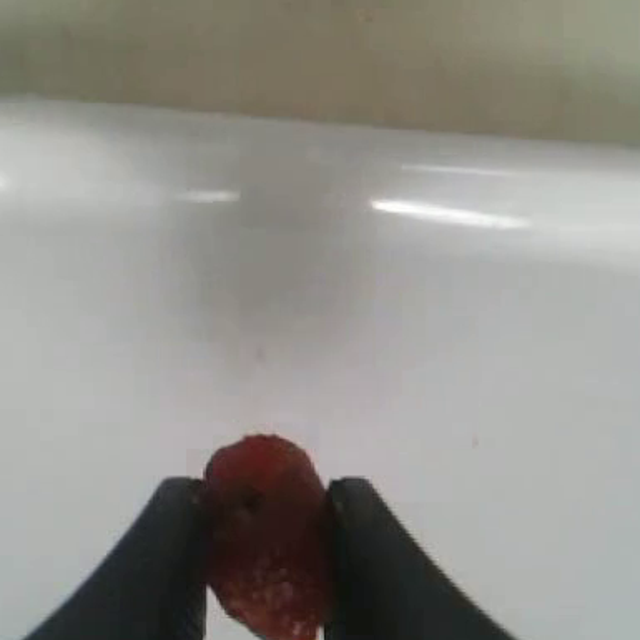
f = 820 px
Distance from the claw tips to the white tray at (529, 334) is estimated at 3 in.
